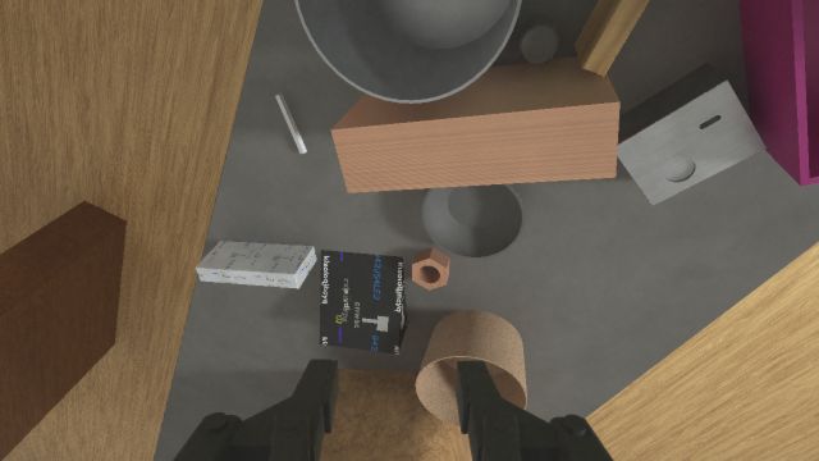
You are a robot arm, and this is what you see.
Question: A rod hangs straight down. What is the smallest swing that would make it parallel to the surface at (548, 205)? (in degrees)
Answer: 90 degrees

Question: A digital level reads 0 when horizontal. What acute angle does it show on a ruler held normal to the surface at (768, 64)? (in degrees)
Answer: 0 degrees

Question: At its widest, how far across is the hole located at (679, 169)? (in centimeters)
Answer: 2.3 cm

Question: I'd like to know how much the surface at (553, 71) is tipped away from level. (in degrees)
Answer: 90 degrees

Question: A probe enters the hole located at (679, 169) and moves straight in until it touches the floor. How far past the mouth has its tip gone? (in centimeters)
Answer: 0.3 cm

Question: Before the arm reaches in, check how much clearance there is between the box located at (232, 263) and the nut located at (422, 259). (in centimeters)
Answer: 12.0 cm

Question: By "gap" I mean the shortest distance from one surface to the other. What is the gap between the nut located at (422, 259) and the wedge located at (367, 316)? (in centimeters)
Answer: 1.4 cm

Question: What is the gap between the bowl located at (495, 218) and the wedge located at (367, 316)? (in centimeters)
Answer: 6.4 cm

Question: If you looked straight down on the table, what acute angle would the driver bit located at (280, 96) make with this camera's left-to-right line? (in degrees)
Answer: 73 degrees

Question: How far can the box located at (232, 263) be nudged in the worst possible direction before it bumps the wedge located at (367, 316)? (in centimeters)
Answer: 0.8 cm

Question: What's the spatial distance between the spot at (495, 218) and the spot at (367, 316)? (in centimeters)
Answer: 19.2 cm

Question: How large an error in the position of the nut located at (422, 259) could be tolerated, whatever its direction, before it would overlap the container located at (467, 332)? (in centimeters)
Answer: 5.3 cm

